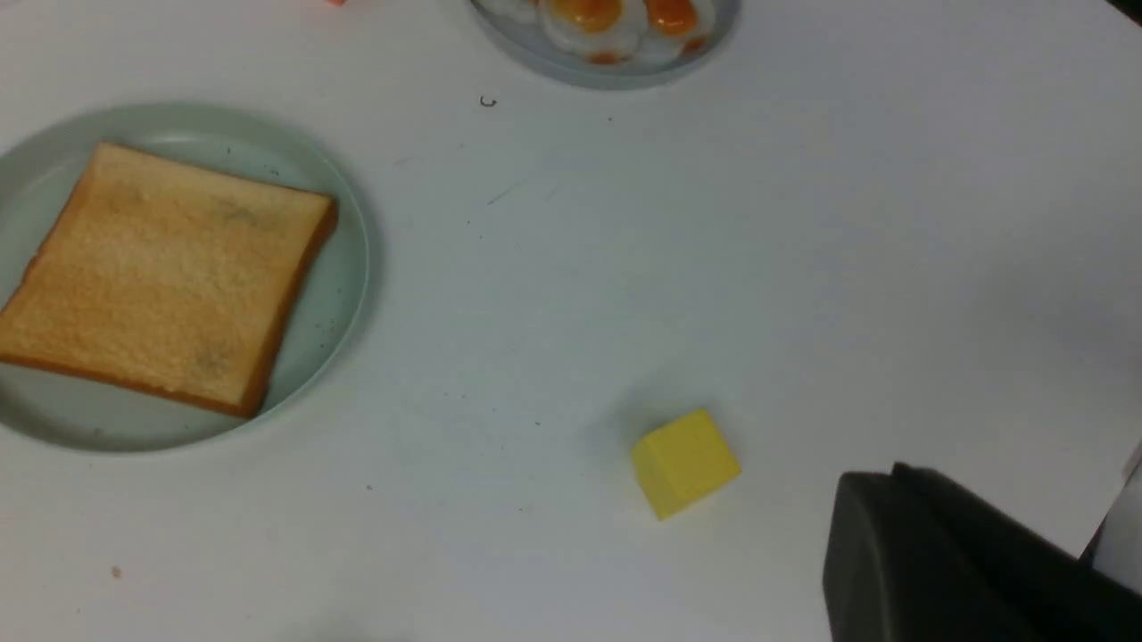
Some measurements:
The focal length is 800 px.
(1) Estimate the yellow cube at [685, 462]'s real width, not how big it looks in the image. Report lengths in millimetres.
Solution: That'd be about 45 mm.
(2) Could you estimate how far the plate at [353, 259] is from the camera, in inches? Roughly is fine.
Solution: I'd estimate 16 in.
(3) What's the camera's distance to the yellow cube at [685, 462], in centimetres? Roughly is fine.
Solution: Somewhere near 36 cm.
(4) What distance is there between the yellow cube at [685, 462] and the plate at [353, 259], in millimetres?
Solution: It's about 192 mm.
